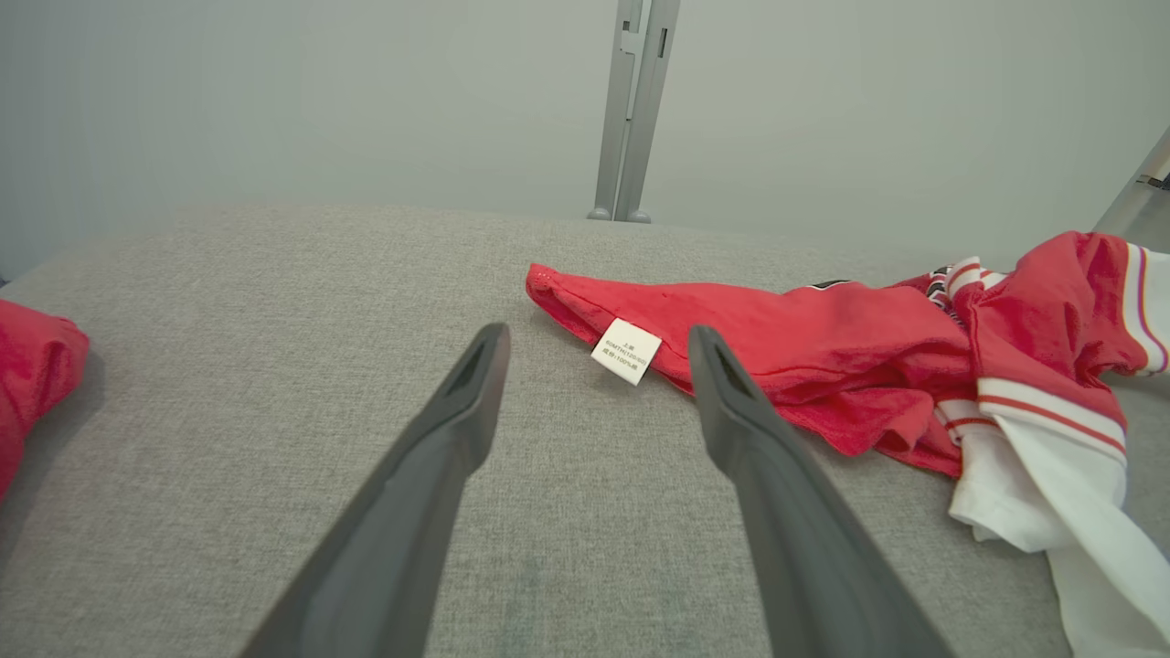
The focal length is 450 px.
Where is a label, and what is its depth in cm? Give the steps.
Location: (627, 345)
Edges: (603, 335), (648, 363)
Apparent span = √((648 − 603)² + (363 − 335)²) = 53 px
Actual span ≈ 2.5 cm
Distance from the camera = focal length × actual span / apparent span = 450 × 2.5 / 53 = 21.2 cm
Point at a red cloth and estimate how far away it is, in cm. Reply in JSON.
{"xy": [851, 350], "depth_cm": 19.7}
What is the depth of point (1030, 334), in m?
0.204
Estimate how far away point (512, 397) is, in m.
0.211
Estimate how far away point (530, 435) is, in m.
0.196
